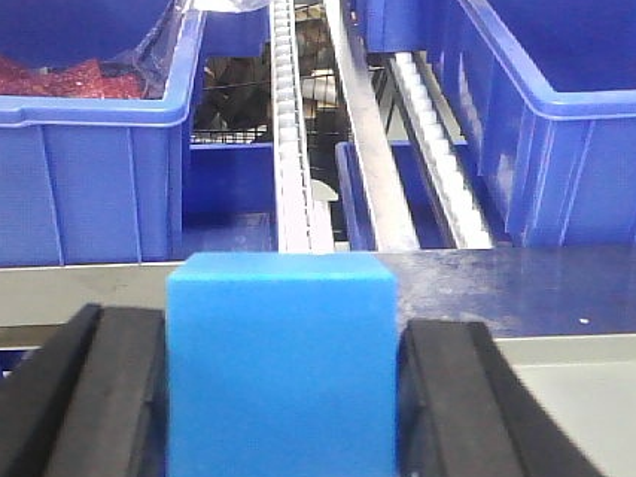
farther one between the blue block seen at column 280, row 377 and the spot at column 562, row 358	spot at column 562, row 358
the spot at column 355, row 397 to the blue block seen at column 280, row 377 straight line (m)	0.012
depth to the spot at column 185, row 278 (m)	0.104
direct distance the spot at column 185, row 278–the spot at column 562, row 382 (m)	0.427
depth margin the spot at column 285, row 182 over the spot at column 355, row 397 (m)	0.650
point-to-point distance the spot at column 160, row 128–the spot at column 285, row 182 (m)	0.232
